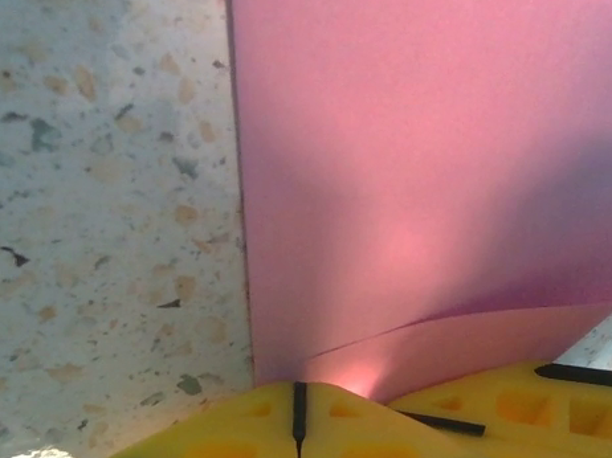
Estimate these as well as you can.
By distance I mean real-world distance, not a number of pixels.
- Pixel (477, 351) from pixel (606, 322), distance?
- ~0.058 meters
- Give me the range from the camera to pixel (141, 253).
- ~0.068 meters
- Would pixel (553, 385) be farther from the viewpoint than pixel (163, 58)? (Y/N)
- Y
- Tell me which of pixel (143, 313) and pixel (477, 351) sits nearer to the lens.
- pixel (143, 313)
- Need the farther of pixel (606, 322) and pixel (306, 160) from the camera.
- pixel (606, 322)
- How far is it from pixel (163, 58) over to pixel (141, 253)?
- ~0.025 meters
